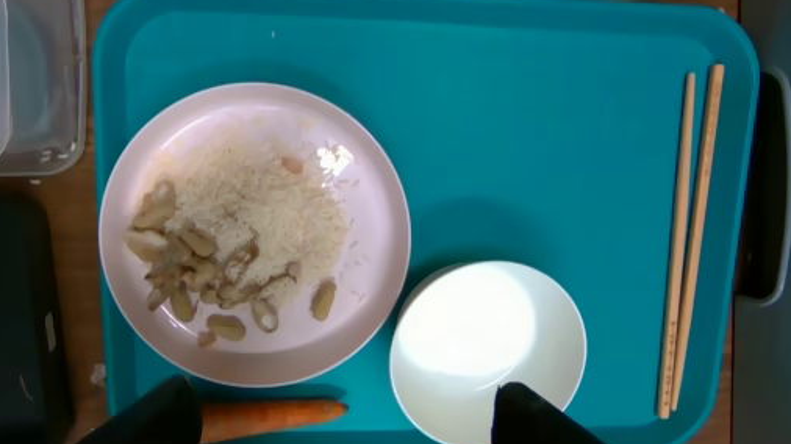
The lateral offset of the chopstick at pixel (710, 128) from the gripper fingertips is 0.24 metres right.
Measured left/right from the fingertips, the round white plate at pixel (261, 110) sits 0.05 metres left.
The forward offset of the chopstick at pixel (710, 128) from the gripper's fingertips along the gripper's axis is 0.26 metres.
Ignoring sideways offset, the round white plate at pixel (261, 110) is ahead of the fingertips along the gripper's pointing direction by 0.24 metres.
